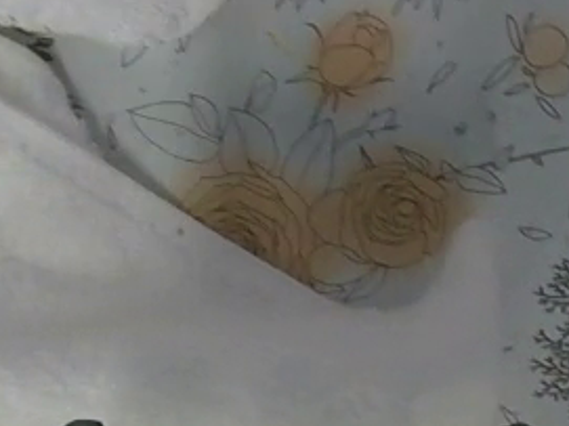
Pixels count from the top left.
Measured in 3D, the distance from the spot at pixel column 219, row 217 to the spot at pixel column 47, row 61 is 6 centimeters.
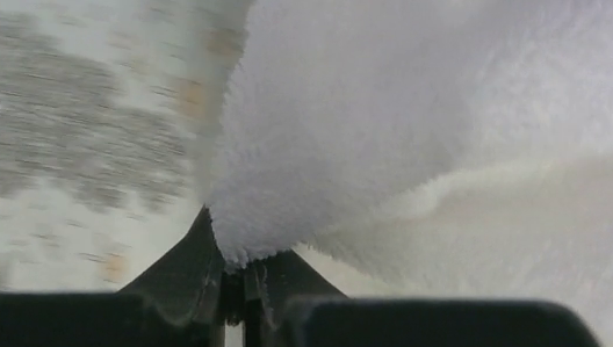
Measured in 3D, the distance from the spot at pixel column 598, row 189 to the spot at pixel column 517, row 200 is 3 centimeters.
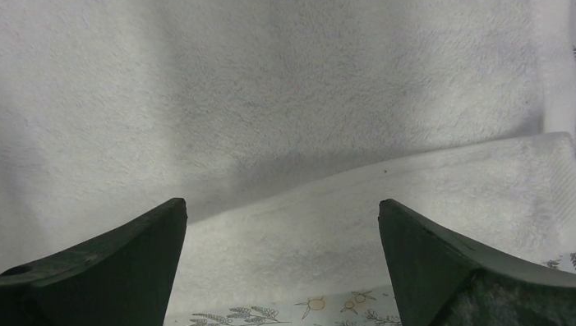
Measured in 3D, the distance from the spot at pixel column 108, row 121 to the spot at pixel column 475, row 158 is 22 centimeters.
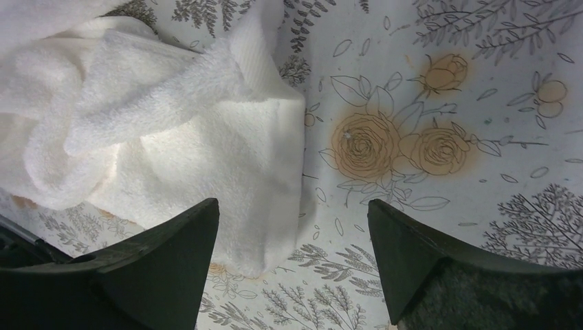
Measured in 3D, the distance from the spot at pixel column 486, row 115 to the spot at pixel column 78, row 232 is 44 centimeters.
